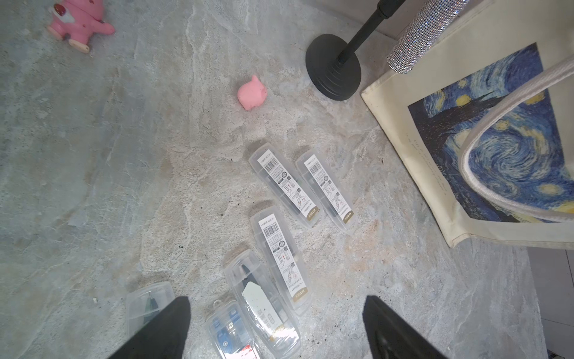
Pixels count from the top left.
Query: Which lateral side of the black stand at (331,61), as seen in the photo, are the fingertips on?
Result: Left
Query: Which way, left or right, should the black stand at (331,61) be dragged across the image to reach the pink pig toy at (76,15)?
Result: Left
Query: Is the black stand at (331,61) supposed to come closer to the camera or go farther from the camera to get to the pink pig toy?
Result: Closer
